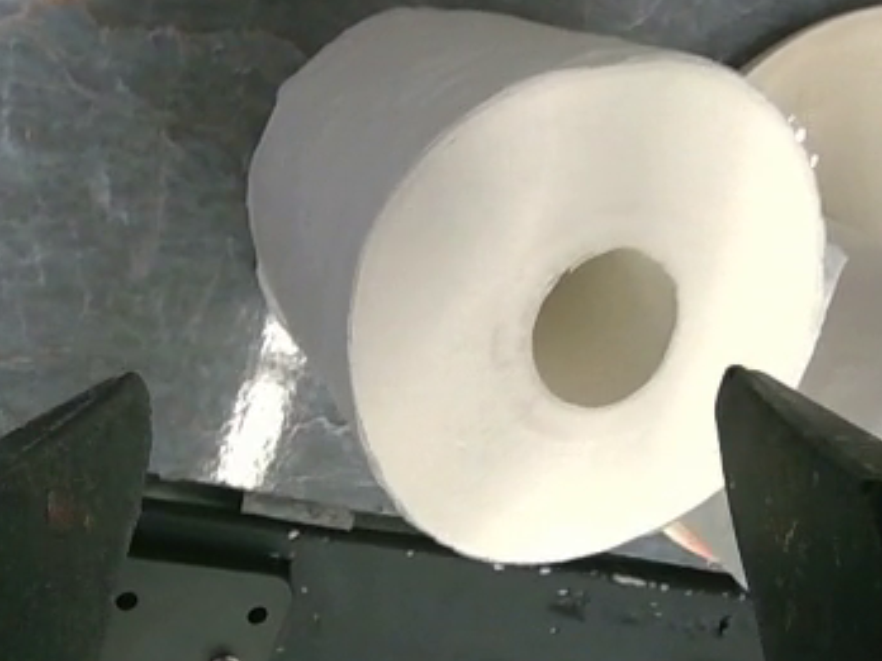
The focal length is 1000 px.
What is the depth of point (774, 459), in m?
0.125
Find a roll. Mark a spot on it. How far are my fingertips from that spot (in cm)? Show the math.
Where the fingertips would meet: pixel (431, 397), depth ~ 14.9 cm
Roll: pixel (525, 229), depth ~ 18.8 cm
Forward = object depth - fingertip depth = 18.8 - 14.9 = 3.9 cm
Right of the fingertips ~ 1.7 cm
Down from the fingertips ~ -2.7 cm
Straight-line distance = sqrt(forward**2 + right**2 + down**2) = sqrt(3.9**2 + 1.7**2 + (-2.7)**2) = 5.0 cm
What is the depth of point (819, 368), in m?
0.252
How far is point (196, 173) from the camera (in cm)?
26.5
